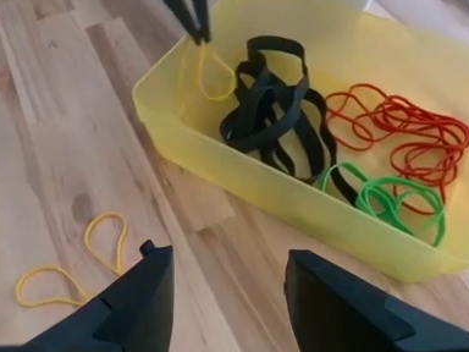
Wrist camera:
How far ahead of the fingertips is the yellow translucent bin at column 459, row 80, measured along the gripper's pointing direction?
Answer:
Approx. 0.269 m
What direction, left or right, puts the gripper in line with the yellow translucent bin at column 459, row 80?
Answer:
Right
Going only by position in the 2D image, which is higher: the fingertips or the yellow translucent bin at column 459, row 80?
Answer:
The yellow translucent bin at column 459, row 80
